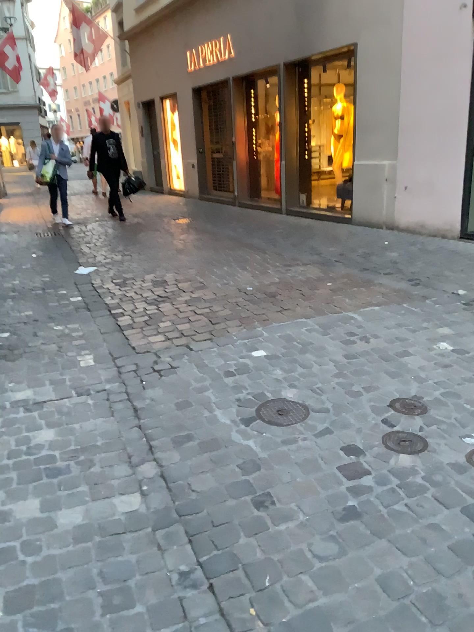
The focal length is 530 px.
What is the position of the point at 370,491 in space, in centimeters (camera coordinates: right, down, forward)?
(48, 66, 190)

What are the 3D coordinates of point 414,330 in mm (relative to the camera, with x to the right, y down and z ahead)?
(1153, 140, 3391)

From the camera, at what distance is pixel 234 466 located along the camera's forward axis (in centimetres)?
211

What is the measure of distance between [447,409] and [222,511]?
3.87ft

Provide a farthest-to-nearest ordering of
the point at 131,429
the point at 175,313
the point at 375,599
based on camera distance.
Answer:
the point at 175,313 → the point at 131,429 → the point at 375,599

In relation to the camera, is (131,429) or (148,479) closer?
(148,479)

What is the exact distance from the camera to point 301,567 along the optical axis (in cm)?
161

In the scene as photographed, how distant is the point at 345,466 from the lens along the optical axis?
2047 mm

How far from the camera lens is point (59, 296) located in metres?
4.70

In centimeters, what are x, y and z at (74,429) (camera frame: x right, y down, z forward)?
(-75, 56, 243)

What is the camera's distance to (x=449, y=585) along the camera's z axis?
4.95 ft

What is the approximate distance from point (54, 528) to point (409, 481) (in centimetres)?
128

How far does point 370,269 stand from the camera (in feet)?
16.3

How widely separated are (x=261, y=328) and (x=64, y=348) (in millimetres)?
1316

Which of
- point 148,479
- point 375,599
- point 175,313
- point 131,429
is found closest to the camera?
point 375,599

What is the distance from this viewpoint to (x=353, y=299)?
4117mm

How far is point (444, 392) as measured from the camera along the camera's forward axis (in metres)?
2.57

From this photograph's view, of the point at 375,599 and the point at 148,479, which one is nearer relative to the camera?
the point at 375,599

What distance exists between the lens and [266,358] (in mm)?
3109

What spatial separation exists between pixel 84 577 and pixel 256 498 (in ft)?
2.08

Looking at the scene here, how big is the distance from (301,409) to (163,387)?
2.57ft

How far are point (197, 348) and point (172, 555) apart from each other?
1730 millimetres

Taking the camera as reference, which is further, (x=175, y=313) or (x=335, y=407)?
(x=175, y=313)
